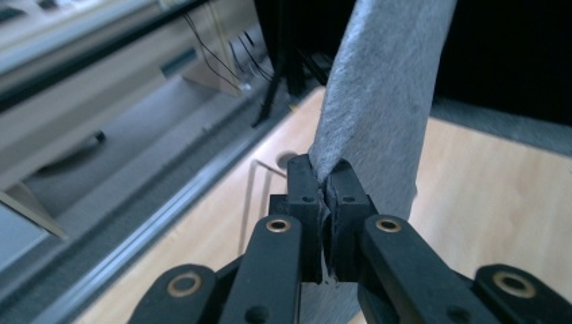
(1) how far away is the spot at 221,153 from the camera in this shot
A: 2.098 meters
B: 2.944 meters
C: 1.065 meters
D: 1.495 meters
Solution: D
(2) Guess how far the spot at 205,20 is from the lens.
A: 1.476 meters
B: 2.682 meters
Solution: A
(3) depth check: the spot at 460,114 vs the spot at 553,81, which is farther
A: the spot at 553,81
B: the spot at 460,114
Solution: B
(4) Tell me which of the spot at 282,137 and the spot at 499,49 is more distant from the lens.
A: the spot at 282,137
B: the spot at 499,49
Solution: B
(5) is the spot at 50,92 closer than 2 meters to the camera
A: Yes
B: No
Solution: A
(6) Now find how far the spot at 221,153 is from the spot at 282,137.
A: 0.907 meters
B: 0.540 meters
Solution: A
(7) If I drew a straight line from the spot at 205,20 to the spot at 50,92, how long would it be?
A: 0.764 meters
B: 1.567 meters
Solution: A
